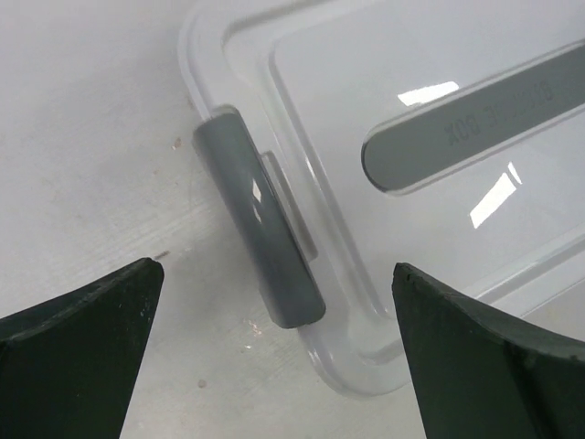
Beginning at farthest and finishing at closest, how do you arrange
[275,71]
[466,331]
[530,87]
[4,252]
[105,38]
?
[105,38] → [4,252] → [530,87] → [275,71] → [466,331]

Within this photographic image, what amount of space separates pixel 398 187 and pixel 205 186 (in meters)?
0.182

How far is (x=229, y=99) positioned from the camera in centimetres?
17.8

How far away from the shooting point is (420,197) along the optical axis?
0.196m

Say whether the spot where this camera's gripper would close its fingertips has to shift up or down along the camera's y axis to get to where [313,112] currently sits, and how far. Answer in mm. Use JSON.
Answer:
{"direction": "up", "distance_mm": 69}

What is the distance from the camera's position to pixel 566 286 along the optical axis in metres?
0.211

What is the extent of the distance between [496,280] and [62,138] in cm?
31.7

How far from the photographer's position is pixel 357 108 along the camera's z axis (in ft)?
0.631

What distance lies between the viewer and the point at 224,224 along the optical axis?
330 millimetres

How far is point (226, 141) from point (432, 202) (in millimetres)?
105

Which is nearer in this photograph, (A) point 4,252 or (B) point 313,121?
(B) point 313,121

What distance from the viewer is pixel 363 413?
347 mm

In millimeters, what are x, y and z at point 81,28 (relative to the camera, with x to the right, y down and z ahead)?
(-168, -152, 312)

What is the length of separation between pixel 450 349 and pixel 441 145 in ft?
0.429

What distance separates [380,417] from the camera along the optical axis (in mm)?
350

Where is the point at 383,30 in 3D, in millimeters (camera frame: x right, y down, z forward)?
(45, -94, 197)

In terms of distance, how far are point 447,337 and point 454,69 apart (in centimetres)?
15.7

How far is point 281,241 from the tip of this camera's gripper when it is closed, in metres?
0.031

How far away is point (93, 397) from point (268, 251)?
0.306 feet

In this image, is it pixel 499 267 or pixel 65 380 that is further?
pixel 499 267

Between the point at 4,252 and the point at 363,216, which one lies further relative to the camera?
the point at 4,252

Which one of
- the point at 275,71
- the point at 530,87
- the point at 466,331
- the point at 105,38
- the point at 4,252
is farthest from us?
the point at 105,38

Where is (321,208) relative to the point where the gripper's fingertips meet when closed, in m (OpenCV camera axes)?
(0.020, -0.024, 0.037)

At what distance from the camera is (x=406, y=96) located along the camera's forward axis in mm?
198

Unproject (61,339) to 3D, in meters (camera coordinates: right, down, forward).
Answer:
(-0.051, 0.026, 0.085)

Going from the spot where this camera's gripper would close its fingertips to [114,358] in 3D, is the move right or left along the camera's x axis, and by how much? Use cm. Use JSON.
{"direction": "left", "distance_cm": 4.4}

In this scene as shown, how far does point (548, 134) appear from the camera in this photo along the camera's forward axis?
8.41 inches
